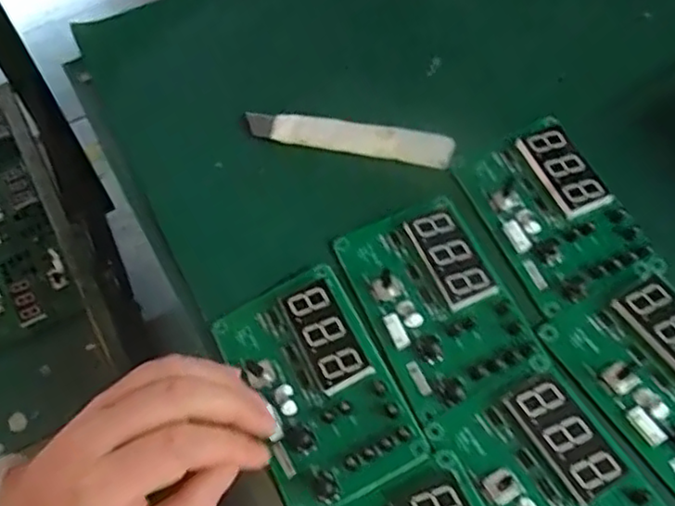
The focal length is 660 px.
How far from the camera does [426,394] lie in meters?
0.35

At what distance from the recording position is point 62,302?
76.6cm

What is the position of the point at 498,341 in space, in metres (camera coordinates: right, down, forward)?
(0.086, 0.048, 0.355)

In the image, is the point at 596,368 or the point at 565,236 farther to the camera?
the point at 565,236

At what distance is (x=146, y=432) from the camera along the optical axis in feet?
0.92

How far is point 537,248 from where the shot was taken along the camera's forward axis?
1.259 feet

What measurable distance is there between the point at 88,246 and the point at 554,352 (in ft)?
2.08

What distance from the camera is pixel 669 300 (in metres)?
0.35

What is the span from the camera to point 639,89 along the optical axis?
450 mm

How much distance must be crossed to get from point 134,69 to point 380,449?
33.9cm

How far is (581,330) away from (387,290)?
0.351ft

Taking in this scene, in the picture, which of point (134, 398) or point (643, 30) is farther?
point (643, 30)

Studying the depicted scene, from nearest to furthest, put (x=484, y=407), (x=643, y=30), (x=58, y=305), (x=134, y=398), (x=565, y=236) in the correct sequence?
(x=134, y=398), (x=484, y=407), (x=565, y=236), (x=643, y=30), (x=58, y=305)

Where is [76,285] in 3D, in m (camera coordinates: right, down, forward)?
(-0.311, 0.039, 0.776)

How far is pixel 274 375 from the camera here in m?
0.35

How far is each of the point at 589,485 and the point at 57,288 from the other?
64.6 centimetres

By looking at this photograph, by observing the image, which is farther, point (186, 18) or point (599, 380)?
point (186, 18)

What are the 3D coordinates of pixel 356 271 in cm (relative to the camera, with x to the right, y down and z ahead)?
(1.1, 1.1, 38.4)

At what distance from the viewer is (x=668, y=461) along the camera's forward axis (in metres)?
0.33

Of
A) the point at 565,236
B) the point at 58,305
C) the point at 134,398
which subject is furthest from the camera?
the point at 58,305

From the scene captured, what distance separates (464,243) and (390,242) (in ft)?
0.14

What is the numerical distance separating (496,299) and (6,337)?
60.5 centimetres

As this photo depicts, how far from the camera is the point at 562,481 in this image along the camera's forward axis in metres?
0.32
